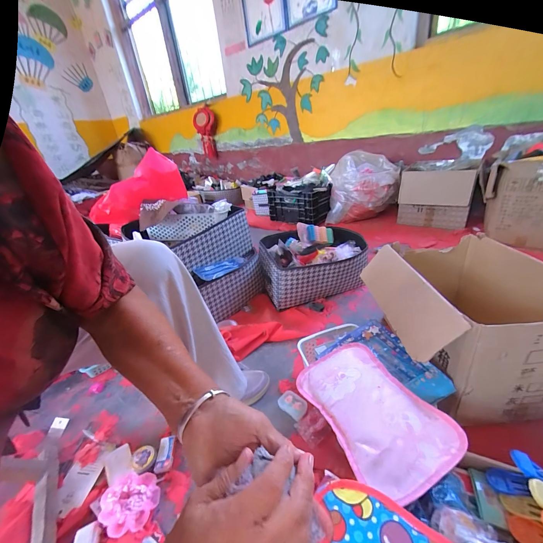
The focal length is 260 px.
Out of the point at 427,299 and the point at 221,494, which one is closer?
the point at 221,494

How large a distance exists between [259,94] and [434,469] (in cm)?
242.1

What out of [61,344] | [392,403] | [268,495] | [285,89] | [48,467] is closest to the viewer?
[268,495]

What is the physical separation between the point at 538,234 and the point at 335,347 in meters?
1.176

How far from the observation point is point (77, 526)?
482 millimetres

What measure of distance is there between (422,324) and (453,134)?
1.733m

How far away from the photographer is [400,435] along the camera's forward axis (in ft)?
1.431

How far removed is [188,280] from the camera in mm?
488

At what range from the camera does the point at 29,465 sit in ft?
1.763

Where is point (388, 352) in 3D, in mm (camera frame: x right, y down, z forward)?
(275, 191, 613)

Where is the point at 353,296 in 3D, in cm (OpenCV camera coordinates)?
(32.3, 9.7, 102.7)

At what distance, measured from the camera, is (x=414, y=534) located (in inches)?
11.99

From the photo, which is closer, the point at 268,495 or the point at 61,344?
the point at 268,495

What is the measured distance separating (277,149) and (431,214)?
54.83 inches

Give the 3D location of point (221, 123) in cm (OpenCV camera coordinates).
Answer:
(-48.9, -146.0, 257.2)

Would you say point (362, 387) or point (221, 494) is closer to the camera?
point (221, 494)

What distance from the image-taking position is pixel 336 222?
1.791 meters

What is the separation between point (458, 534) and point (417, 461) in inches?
3.69

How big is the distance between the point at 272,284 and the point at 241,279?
0.115 meters

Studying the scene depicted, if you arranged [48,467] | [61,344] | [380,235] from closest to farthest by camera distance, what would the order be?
[61,344] → [48,467] → [380,235]

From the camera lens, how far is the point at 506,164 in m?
1.168

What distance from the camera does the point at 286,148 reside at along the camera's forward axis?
2236 millimetres

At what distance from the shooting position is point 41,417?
68.5cm
